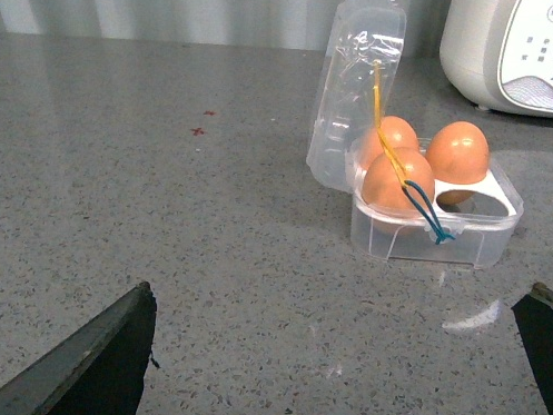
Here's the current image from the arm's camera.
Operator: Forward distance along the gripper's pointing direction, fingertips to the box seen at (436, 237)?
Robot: Roughly 0.13 metres.
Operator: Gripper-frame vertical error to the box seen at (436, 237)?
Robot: The gripper should go 0.07 metres down.
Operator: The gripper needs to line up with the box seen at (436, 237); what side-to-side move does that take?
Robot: Looks like 0.07 metres right.
